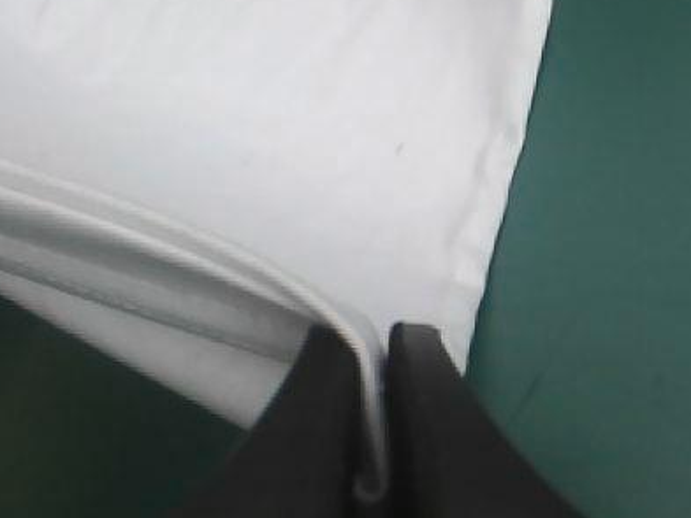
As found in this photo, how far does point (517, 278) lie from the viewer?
29.0 cm

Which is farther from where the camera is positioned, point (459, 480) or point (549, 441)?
point (549, 441)

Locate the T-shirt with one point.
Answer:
[155, 25]

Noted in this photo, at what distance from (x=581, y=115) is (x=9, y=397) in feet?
0.723

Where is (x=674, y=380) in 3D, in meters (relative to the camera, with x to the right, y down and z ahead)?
(0.101, 0.037, 0.273)

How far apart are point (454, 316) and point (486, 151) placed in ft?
0.195

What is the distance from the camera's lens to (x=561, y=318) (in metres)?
0.285

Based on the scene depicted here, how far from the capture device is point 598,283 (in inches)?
11.22

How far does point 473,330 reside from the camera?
28.7cm

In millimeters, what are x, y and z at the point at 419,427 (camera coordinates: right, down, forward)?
(8, 17, 93)

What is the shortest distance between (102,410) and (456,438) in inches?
9.20

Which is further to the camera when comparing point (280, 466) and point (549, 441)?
point (549, 441)

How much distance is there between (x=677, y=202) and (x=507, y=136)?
0.198ft

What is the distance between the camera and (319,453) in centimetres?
8.7

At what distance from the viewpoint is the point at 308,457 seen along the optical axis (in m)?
0.086

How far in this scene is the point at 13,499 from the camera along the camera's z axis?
30.0 cm

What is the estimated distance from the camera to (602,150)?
29.6cm
